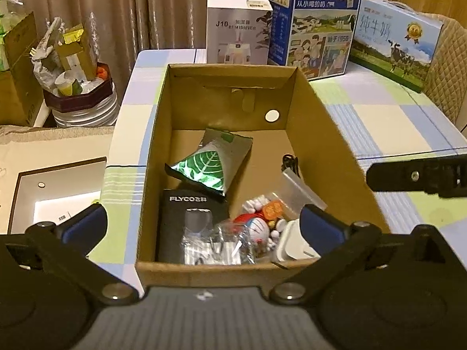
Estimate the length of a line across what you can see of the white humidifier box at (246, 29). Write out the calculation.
Physical size ≈ 13.2 cm
Edge pixels: (206, 28), (270, 30)
Apparent size = sqrt((270 - 206)^2 + (30 - 28)^2) = 64 px
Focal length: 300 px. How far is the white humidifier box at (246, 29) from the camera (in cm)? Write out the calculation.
Distance from the camera = focal length * physical size / apparent size = 300 * 13.2 / 64 = 61.9 cm
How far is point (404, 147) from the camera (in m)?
0.50
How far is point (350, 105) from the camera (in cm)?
61.2
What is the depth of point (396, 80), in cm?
70.6
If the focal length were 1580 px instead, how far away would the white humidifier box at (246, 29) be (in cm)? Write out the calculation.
Distance from the camera = focal length * physical size / apparent size = 1580 * 13.2 / 64 = 325.9 cm
